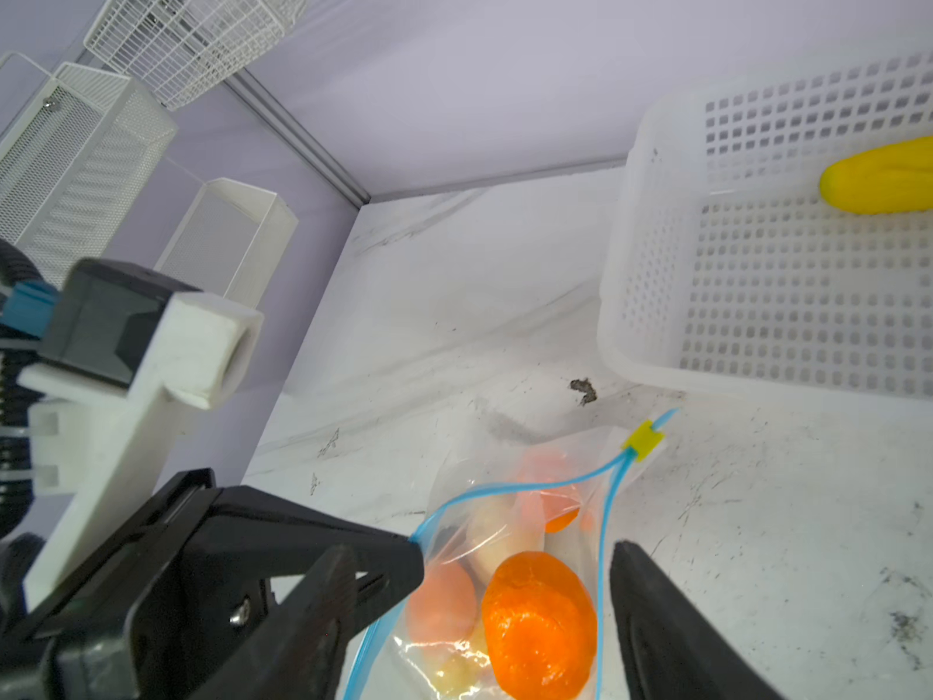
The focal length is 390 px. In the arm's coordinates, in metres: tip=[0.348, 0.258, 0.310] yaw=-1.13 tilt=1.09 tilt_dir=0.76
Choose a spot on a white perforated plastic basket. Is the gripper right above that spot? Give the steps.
White perforated plastic basket: pixel (767, 296)
Spot straight below the gripper: (666, 578)
Gap right in the picture ≈ 0.131 m
Gap up in the picture ≈ 0.199 m
Picture right, in the arm's axes = (cos(yaw), sin(yaw)) = (cos(-1.13), sin(-1.13)) = (0.427, -0.904)
Picture up, in the arm's axes = (-sin(yaw), cos(yaw)) = (0.904, 0.427)
Move = gap right * picture right + gap up * picture up = 0.131 * (0.427, -0.904) + 0.199 * (0.904, 0.427) = (0.236, -0.033) m
Target = tip + move = (0.348, 0.258) + (0.236, -0.033) = (0.584, 0.225) m
Length of the move = sqrt(0.236^2 + (-0.033)^2) = 0.238 m
Lined up (within 0.02 m)? 0.238 >= 0.02, so no
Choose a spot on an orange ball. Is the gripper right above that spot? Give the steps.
Orange ball: pixel (537, 607)
Spot straight below the gripper: (666, 578)
Gap right in the picture ≈ -0.035 m
Gap up in the picture ≈ -0.012 m
Picture right, in the arm's axes = (cos(yaw), sin(yaw)) = (cos(-1.13), sin(-1.13)) = (0.427, -0.904)
Picture up, in the arm's axes = (-sin(yaw), cos(yaw)) = (0.904, 0.427)
Move = gap right * picture right + gap up * picture up = -0.035 * (0.427, -0.904) + (-0.012) * (0.904, 0.427) = (-0.026, 0.027) m
Target = tip + move = (0.348, 0.258) + (-0.026, 0.027) = (0.322, 0.285) m
Length of the move = sqrt((-0.026)^2 + 0.027^2) = 0.037 m
Lined up (within 0.02 m)? 0.037 >= 0.02, so no
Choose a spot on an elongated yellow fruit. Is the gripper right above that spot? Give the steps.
Elongated yellow fruit: pixel (856, 181)
Spot straight below the gripper: (666, 578)
Gap right in the picture ≈ 0.204 m
Gap up in the picture ≈ 0.248 m
Picture right, in the arm's axes = (cos(yaw), sin(yaw)) = (cos(-1.13), sin(-1.13)) = (0.427, -0.904)
Picture up, in the arm's axes = (-sin(yaw), cos(yaw)) = (0.904, 0.427)
Move = gap right * picture right + gap up * picture up = 0.204 * (0.427, -0.904) + 0.248 * (0.904, 0.427) = (0.311, -0.079) m
Target = tip + move = (0.348, 0.258) + (0.311, -0.079) = (0.659, 0.179) m
Length of the move = sqrt(0.311^2 + (-0.079)^2) = 0.321 m
Lined up (within 0.02 m)? 0.321 >= 0.02, so no
